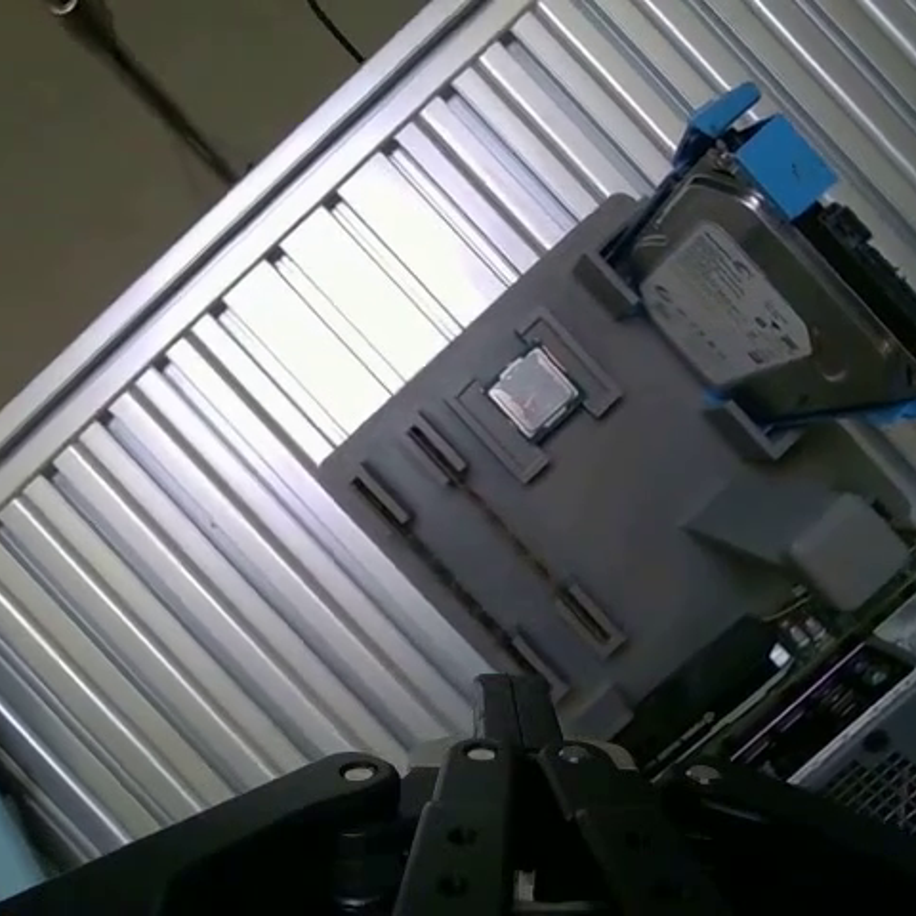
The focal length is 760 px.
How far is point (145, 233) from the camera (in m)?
1.111
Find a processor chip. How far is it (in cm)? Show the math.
Pixel: (529, 392)
Opposite edges: (509, 364), (558, 420)
Size in pixels = √((558 - 509)² + (420 - 364)²) = 74 px
Physical size ≈ 3.5 cm
Distance from the camera = focal length × physical size / size in pixels = 760 × 3.5 / 74 = 35.9 cm
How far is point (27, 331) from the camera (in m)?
1.116
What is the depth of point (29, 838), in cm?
35.9
